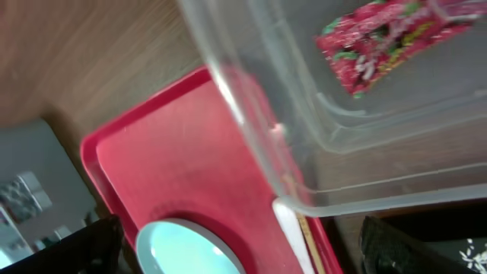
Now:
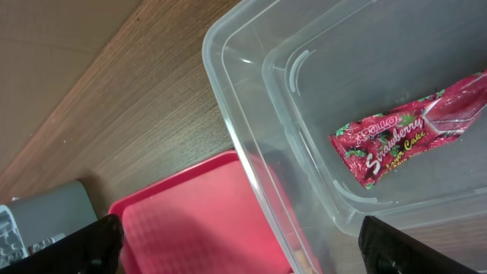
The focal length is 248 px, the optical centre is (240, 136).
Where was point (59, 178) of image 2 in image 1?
[20, 117]
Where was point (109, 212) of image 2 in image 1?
[82, 150]
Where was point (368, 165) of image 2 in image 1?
[360, 69]
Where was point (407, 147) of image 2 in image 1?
[408, 42]
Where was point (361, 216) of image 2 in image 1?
[346, 131]
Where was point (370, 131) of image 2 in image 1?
[365, 26]
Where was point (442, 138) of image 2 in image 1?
[449, 28]
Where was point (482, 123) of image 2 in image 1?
out of view
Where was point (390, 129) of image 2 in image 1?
[389, 23]
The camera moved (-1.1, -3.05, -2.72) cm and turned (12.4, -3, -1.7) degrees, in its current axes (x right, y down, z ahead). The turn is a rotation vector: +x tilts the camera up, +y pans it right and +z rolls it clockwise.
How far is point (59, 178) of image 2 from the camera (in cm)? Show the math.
Match in image 1: (20, 117)
Lens distortion: small
With the camera's turn undone = (20, 117) rotated by (-12.4, 3, 1.7) degrees = (41, 164)
Shift in x = 41 − 59 = -18 px
Pixels from centre = 41 − 240 = -199 px
Depth = (focal length × move right − pixels from centre × move ahead) ÷ shift = (248 × (-1.1) − (-199) × (-2.72)) ÷ (-18) = (-272.8 − 541.28) ÷ (-18) = -814.08 ÷ (-18) = 45.2 cm
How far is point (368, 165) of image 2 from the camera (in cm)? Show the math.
Match in image 1: (360, 69)
Lens distortion: small
With the camera's turn undone = (360, 69) rotated by (-12.4, 3, 1.7) degrees = (373, 127)
Shift in y = 127 − 165 = -38 px
Pixels from centre = 127 − 136 = -9 px
Depth = (focal length × move down − pixels from centre × move ahead) ÷ shift = (248 × (-3.05) − (-9) × (-2.72)) ÷ (-38) = (-756.4 − 24.48) ÷ (-38) = -780.88 ÷ (-38) = 20.5 cm
